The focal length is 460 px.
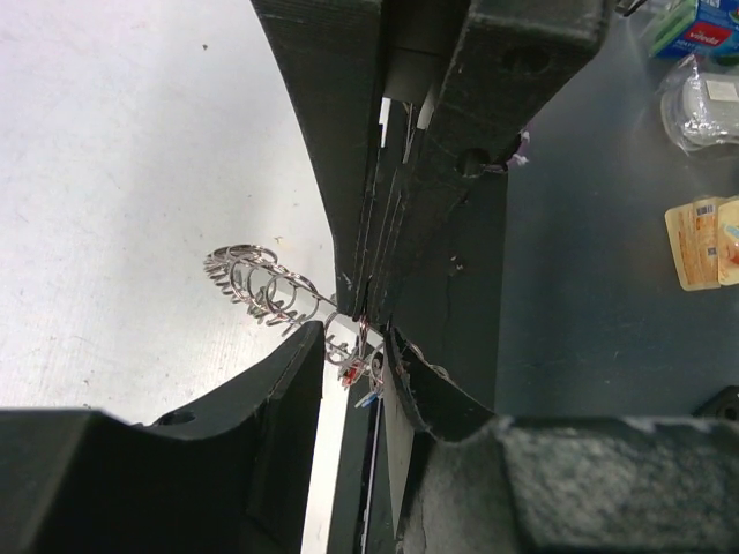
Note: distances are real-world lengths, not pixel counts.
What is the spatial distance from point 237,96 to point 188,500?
57.7 centimetres

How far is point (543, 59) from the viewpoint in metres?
0.076

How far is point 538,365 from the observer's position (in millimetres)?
546

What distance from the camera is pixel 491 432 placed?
3.3cm

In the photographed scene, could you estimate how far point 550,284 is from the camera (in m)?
0.568

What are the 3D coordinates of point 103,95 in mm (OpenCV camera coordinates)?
(-308, -219, 524)

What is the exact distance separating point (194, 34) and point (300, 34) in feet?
1.912

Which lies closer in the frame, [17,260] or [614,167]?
[17,260]

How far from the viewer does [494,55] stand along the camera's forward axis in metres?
0.076

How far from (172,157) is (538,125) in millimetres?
469

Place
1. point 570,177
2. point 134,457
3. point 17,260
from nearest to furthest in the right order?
point 134,457 → point 17,260 → point 570,177

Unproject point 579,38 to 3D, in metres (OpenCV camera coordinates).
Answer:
(0.033, -0.038, 0.070)

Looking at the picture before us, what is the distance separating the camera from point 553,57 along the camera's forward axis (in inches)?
2.93

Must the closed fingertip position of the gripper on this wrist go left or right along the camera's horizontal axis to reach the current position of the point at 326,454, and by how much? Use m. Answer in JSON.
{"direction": "left", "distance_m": 0.039}

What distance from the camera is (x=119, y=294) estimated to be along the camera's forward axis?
0.488 m

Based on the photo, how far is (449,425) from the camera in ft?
0.237

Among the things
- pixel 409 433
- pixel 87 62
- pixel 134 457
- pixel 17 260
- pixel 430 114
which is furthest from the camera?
pixel 87 62

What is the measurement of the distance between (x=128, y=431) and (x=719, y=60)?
0.850 m

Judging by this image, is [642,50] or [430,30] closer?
[430,30]

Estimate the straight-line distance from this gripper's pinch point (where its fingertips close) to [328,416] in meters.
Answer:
0.372

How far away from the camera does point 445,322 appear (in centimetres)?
53.6

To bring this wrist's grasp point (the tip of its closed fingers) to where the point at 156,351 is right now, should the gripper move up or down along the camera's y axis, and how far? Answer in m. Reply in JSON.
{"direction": "down", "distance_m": 0.057}

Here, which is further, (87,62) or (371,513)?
(87,62)

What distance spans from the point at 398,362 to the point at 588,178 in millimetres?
596

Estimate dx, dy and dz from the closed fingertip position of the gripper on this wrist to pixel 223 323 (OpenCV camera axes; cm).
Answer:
(-15.3, 2.9, 35.0)

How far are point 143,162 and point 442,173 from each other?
1.663 ft

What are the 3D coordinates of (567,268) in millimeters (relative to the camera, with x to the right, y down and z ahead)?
(255, -18, 576)
